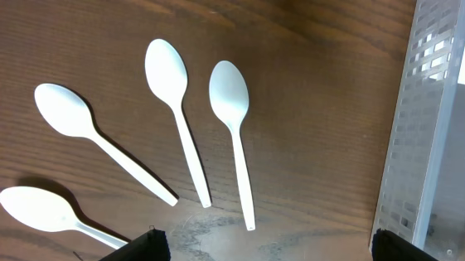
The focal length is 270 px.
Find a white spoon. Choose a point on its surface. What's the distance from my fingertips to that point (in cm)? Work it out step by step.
Where the fingertips would meet: at (264, 245), depth ~ 9.5 cm
White spoon: at (167, 74), depth ~ 26.0 cm
Forward = object depth - fingertip depth = 26.0 - 9.5 = 16.5 cm
Right of the fingertips ~ -9.6 cm
Down from the fingertips ~ -10.6 cm
Straight-line distance = sqrt(forward**2 + right**2 + down**2) = sqrt(16.5**2 + (-9.6)**2 + (-10.6)**2) = 21.8 cm
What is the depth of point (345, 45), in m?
0.27
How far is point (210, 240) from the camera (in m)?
0.27
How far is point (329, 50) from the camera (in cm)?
27.3
